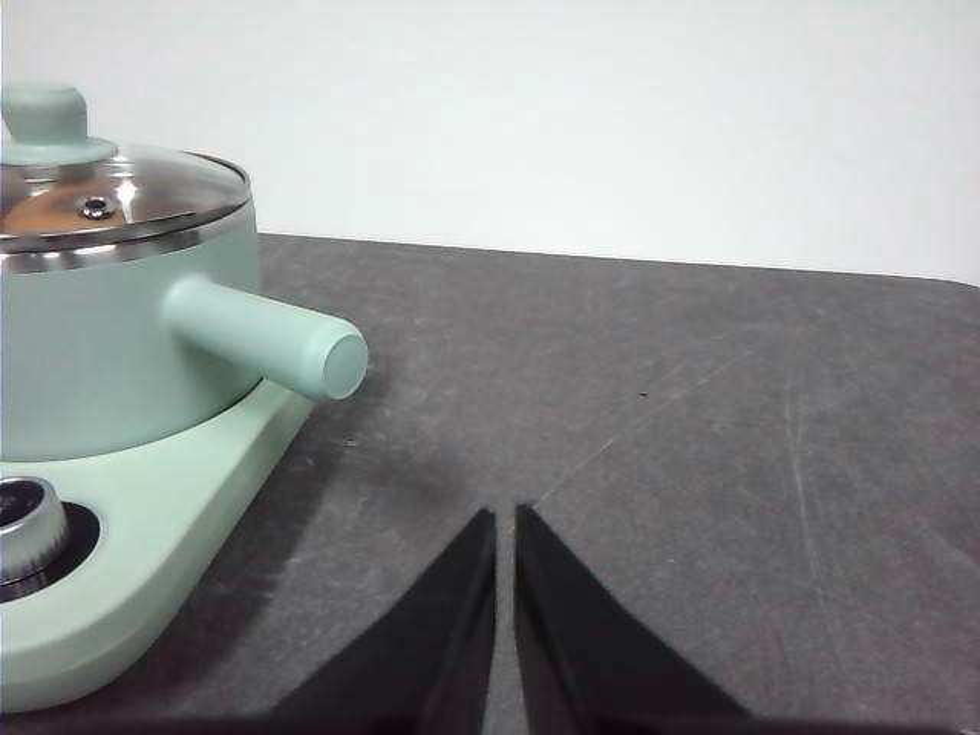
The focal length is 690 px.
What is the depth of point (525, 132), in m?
0.68
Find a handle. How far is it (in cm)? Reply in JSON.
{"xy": [308, 351], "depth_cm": 24.1}
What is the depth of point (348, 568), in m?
0.31
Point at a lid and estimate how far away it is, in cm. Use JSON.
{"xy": [77, 190], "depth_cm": 27.1}
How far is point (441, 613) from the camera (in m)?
0.09
